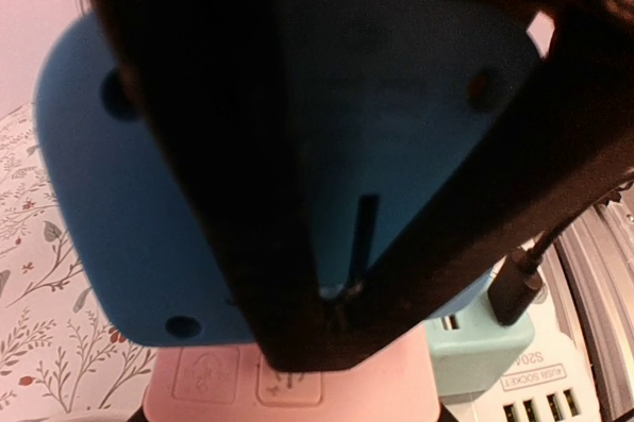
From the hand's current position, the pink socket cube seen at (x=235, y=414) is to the left.
